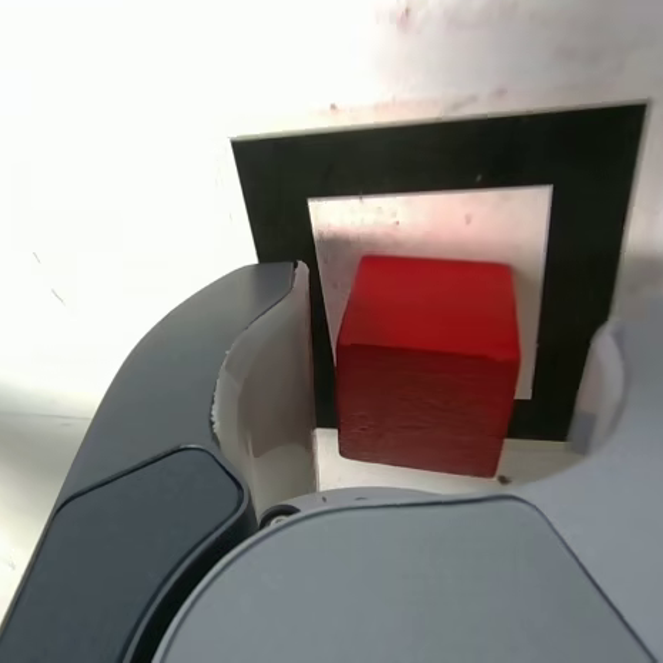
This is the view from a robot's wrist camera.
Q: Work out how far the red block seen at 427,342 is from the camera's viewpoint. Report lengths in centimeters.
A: 12.5
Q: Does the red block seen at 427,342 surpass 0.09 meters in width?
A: No.
